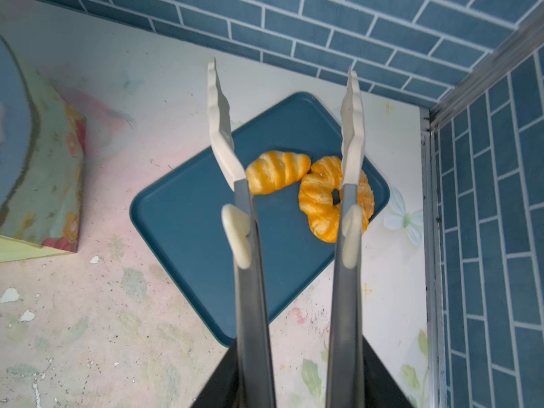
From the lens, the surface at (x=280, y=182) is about 382 millimetres away.
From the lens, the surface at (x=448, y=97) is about 475 millimetres away.
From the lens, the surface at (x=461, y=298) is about 389 millimetres away.
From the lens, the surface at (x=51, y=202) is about 310 millimetres away.
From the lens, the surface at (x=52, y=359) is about 322 millimetres away.
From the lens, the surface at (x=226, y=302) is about 351 millimetres away.
